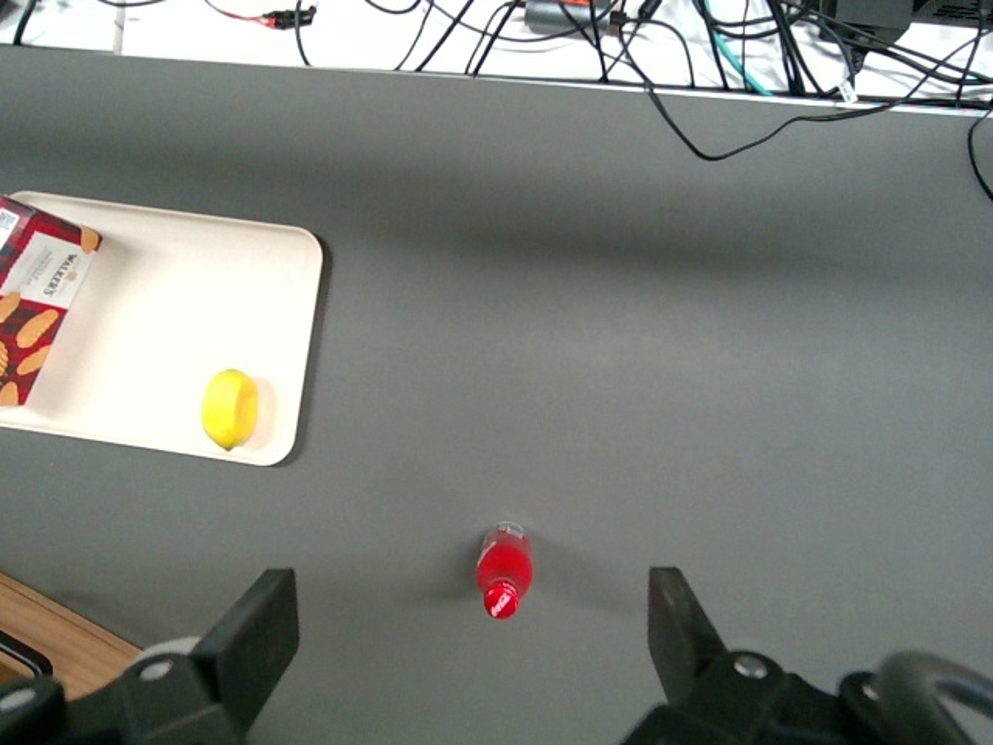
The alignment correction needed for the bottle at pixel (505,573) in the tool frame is 0.009 meters right and 0.157 meters down.
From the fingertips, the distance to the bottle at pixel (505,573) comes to 0.362 meters.
